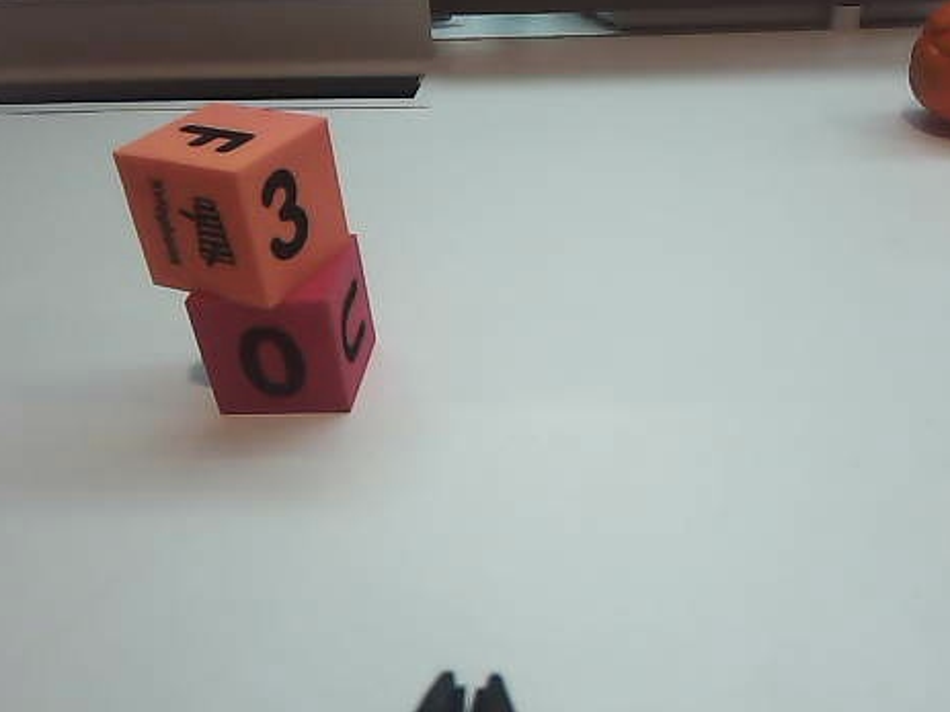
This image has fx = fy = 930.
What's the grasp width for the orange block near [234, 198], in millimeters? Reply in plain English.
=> The physical width of the orange block near [234, 198] comes out to 71 millimeters.
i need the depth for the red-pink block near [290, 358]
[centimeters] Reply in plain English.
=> Along the camera's viewing axis, the red-pink block near [290, 358] is 33.9 centimeters out.
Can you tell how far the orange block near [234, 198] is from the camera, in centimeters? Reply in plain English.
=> The orange block near [234, 198] sits 30.0 centimeters from the camera.
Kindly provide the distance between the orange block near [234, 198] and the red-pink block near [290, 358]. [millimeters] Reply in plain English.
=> The segment joining the orange block near [234, 198] and the red-pink block near [290, 358] has a length of 65 millimeters.
